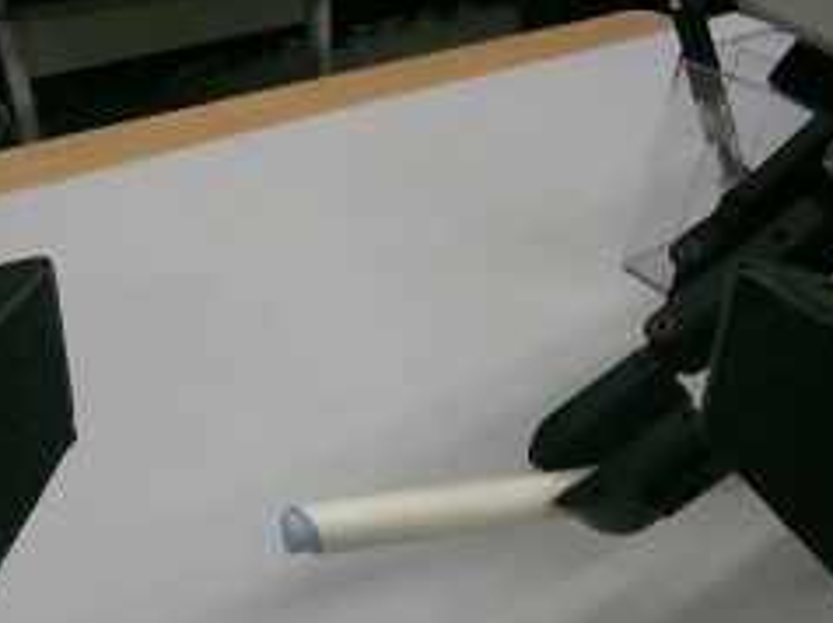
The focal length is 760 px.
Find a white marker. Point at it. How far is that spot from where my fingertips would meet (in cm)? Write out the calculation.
Where the fingertips would meet: at (400, 343), depth ~ 11.2 cm
White marker: at (484, 505), depth ~ 18.7 cm
Ahead = object depth - fingertip depth = 18.7 - 11.2 = 7.5 cm
Right of the fingertips ~ 2.8 cm
Down from the fingertips ~ 4.1 cm
Distance = sqrt(ahead**2 + right**2 + down**2) = sqrt(7.5**2 + 2.8**2 + 4.1**2) = 9.0 cm
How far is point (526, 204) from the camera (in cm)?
41.2
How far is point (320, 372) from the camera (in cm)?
30.8
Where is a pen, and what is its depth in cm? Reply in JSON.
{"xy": [691, 19], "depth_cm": 29.1}
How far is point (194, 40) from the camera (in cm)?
183.5
